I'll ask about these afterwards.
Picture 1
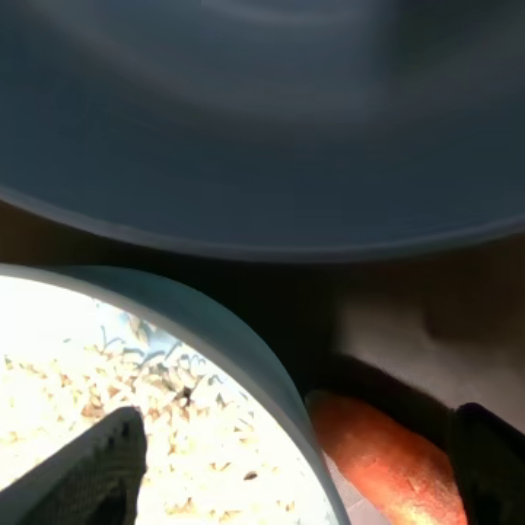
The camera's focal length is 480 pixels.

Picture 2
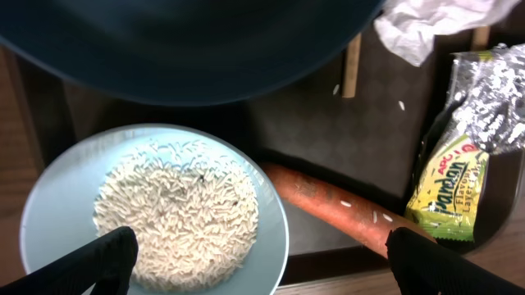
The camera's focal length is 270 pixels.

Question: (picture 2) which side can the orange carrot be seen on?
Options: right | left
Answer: right

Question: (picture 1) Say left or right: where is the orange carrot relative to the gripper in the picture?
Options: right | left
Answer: right

